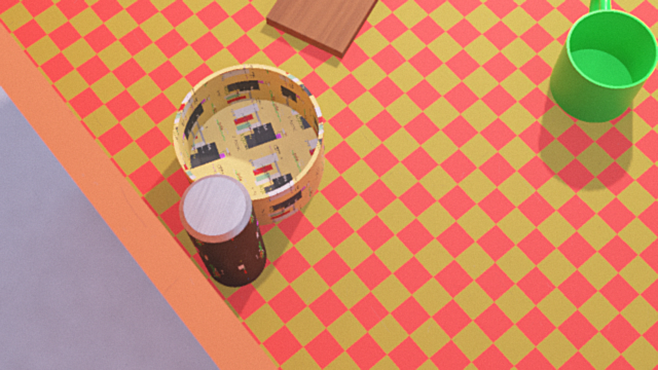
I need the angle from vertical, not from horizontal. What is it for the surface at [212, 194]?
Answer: 90 degrees
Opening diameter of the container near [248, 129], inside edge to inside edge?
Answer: 119 millimeters
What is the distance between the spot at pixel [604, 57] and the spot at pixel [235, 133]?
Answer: 353 millimeters
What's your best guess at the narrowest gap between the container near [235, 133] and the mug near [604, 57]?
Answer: 219 millimeters
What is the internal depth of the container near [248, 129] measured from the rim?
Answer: 60 millimeters
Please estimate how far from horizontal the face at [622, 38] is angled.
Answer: 90 degrees
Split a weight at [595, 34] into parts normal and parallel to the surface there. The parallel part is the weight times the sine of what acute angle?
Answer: 90 degrees
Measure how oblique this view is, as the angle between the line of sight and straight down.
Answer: 22 degrees
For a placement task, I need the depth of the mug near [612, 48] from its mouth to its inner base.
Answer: 65 millimeters
